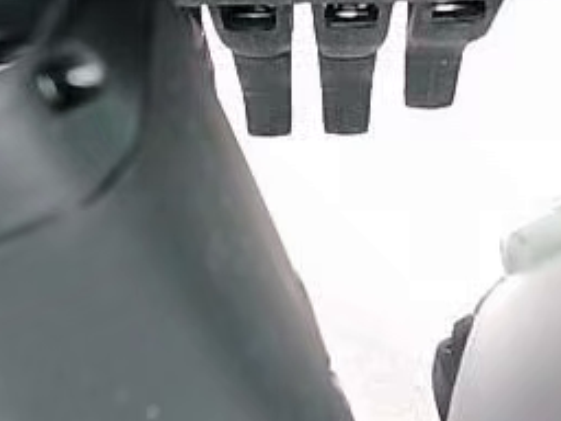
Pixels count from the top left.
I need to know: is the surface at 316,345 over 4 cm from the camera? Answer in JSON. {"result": true}
